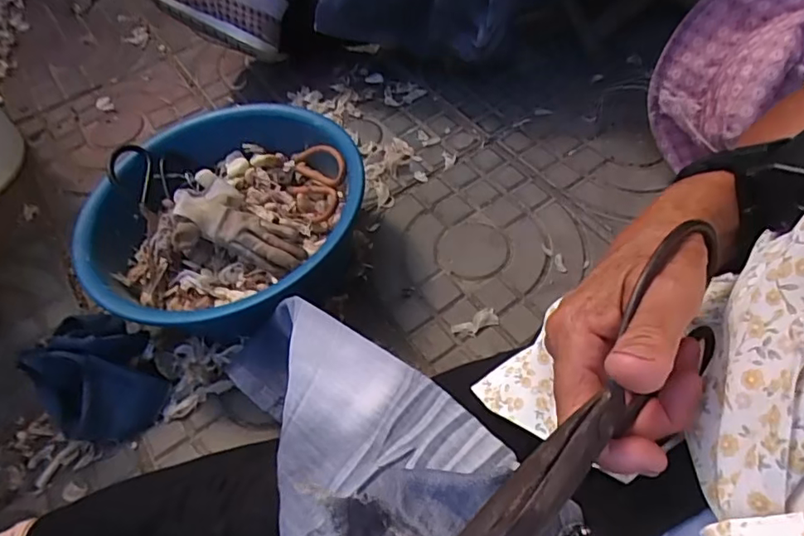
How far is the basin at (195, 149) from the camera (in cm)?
69.9
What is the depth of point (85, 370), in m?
0.588
